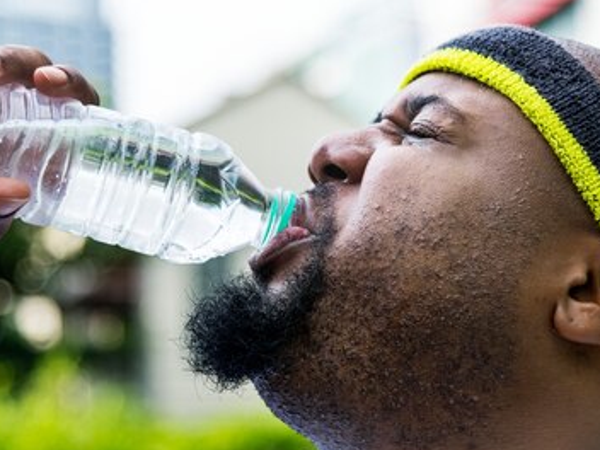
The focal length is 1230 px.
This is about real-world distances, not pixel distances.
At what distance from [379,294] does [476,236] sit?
6.0 inches

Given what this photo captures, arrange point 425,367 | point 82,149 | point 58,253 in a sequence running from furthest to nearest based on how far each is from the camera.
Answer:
1. point 58,253
2. point 82,149
3. point 425,367

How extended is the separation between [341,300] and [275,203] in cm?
32

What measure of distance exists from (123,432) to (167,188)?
4985 millimetres

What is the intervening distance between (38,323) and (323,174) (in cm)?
1331

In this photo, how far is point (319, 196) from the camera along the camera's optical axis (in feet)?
5.96

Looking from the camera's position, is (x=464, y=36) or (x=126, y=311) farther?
(x=126, y=311)

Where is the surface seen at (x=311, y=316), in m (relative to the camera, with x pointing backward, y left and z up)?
(-1.67, -0.01, -0.12)

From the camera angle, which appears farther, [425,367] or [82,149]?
[82,149]

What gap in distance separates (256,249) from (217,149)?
306 mm

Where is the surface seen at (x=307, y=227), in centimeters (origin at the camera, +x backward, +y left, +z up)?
(-181, -1, 0)

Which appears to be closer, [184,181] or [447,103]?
[447,103]

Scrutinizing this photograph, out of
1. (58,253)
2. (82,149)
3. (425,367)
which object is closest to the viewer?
(425,367)

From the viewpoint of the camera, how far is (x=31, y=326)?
47.6ft

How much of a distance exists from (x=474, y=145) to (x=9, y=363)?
13.0 meters

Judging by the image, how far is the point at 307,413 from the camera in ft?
5.59

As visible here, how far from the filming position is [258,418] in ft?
24.9

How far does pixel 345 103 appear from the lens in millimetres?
15127

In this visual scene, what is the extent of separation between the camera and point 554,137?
1.69 metres

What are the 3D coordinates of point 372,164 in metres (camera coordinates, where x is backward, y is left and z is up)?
(-1.79, -0.10, 0.09)

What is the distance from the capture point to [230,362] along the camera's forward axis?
172 centimetres

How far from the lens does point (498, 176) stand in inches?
67.1

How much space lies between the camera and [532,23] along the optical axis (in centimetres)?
1081
